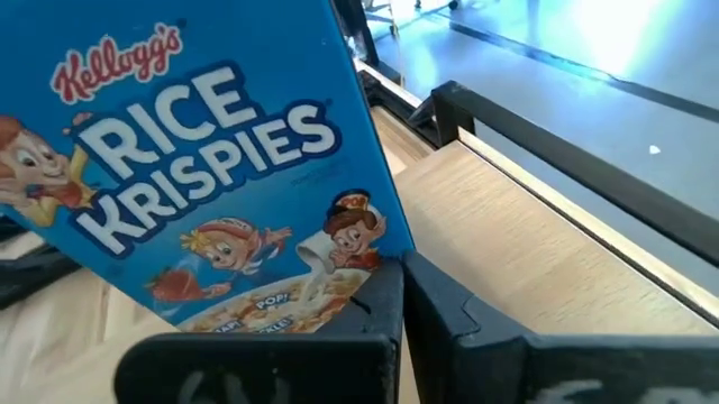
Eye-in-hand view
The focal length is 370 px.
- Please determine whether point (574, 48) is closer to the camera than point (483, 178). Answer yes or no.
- No
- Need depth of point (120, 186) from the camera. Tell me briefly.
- Measured from the camera, point (120, 186) is 7.9 cm away.
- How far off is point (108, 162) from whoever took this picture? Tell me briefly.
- The z-distance from the camera to point (108, 162) is 7.6 cm.
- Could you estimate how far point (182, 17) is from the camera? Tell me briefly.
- The estimated depth of point (182, 17) from the camera is 6.4 cm.
